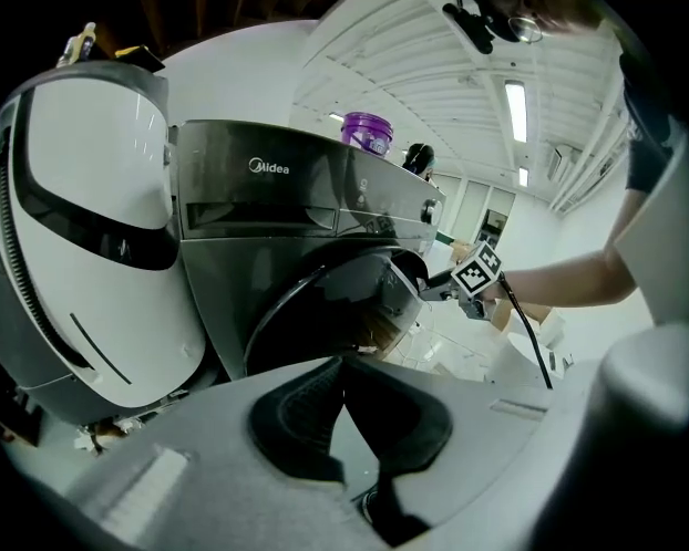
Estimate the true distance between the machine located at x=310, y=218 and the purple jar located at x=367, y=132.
Just about 38.6 centimeters.
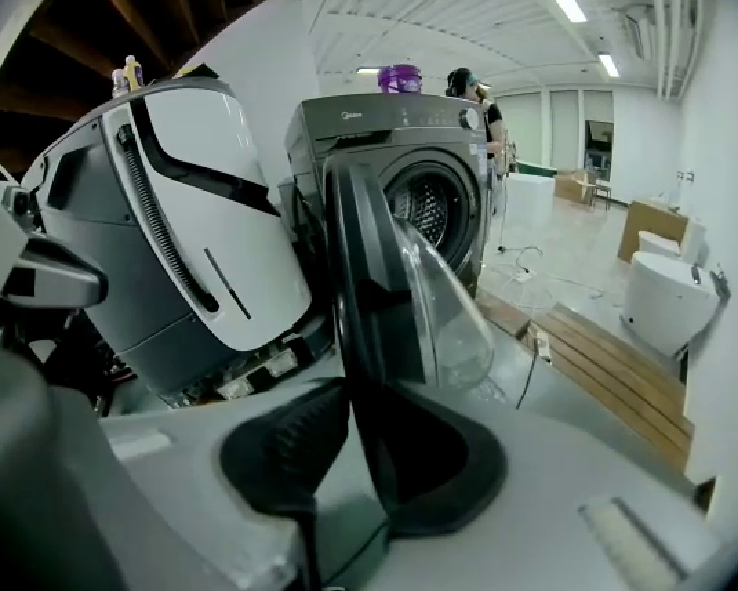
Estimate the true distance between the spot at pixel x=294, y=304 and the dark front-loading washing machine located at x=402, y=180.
Just about 51.2 centimeters.
